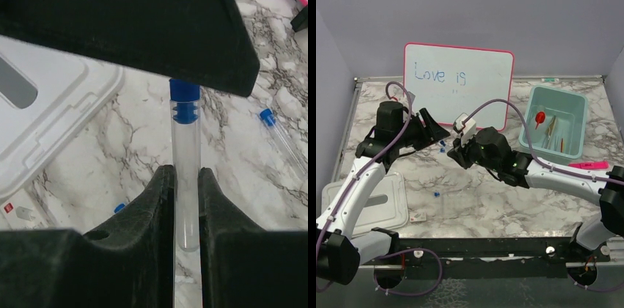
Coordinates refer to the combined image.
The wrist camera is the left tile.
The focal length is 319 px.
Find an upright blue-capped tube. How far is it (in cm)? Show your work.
Location: (185, 140)
Edges: (173, 166), (200, 165)
Size in pixels = √((200 - 173)² + (166 - 165)²) = 27 px
Actual size ≈ 1.2 cm
Distance from the camera = focal length · actual size / size in pixels = 319 · 1.2 / 27 = 14.2 cm
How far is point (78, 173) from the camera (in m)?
0.35
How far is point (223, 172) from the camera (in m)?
0.34
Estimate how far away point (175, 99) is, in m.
0.13
